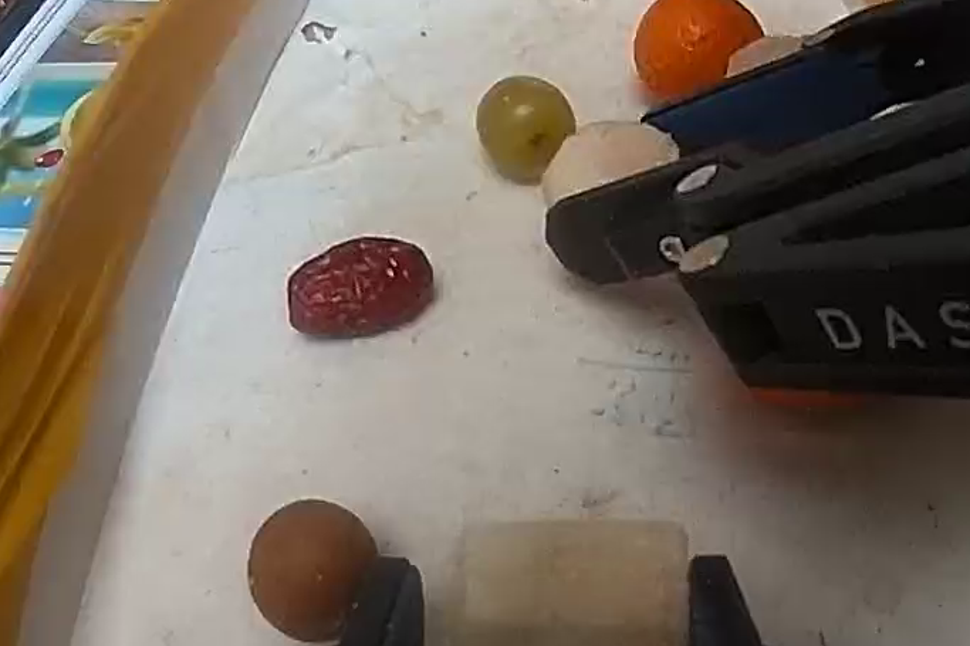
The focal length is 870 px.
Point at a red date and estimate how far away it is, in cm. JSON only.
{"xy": [371, 284], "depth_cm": 16.8}
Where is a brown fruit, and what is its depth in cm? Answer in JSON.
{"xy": [308, 554], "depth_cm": 12.4}
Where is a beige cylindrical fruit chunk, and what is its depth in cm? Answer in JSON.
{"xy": [568, 631], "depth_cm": 10.6}
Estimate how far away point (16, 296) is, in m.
0.126
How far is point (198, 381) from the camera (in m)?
0.167
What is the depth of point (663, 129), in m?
0.176
